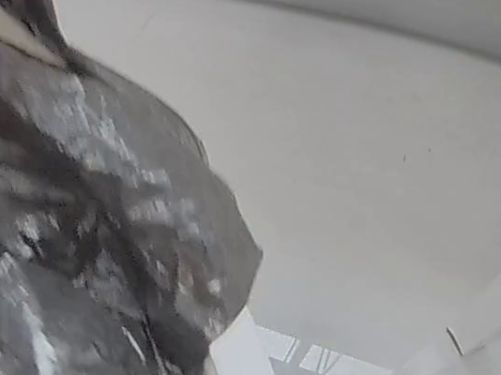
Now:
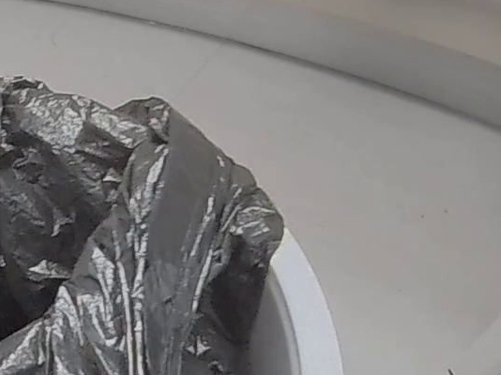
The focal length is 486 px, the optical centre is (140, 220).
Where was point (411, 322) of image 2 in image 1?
[402, 279]
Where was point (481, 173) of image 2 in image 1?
[463, 104]
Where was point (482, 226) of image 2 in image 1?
[470, 163]
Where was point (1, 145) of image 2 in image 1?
moved
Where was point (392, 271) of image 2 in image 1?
[376, 224]
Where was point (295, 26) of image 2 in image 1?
out of view
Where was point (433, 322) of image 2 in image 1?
[426, 278]
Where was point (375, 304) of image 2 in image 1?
[361, 264]
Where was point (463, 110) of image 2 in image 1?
[437, 36]
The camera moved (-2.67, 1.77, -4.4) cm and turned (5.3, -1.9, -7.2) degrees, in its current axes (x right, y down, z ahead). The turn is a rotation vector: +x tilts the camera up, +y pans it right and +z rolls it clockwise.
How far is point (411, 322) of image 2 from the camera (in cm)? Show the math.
Match in image 1: (402, 279)
Lens distortion: too large to triangulate
Depth by eye: about 39.3 cm
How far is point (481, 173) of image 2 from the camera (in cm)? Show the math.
Match in image 1: (463, 104)
Lens distortion: too large to triangulate
Depth by eye: about 50.3 cm
